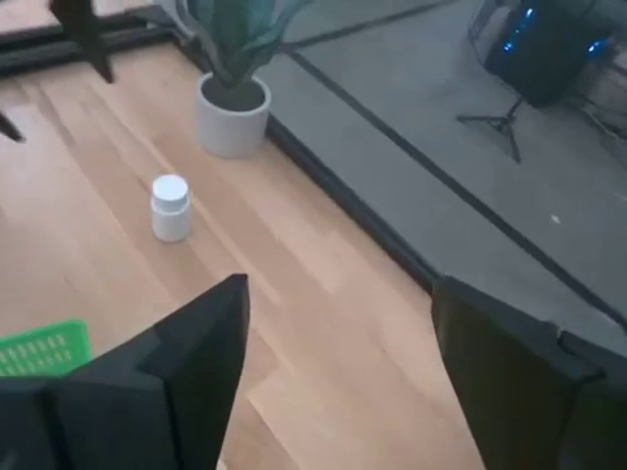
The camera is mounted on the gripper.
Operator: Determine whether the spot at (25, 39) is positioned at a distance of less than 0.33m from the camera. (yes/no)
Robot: No.
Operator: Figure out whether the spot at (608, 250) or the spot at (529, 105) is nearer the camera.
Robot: The spot at (608, 250).
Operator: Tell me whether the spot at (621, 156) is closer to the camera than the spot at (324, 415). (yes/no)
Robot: No.
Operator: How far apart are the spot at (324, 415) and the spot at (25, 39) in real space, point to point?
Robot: ~0.65m.
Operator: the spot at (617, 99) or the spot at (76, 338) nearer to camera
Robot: The spot at (76, 338).
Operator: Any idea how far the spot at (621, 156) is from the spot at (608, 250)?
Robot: ~0.89m.
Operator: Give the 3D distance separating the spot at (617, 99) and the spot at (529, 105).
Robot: ~0.67m.
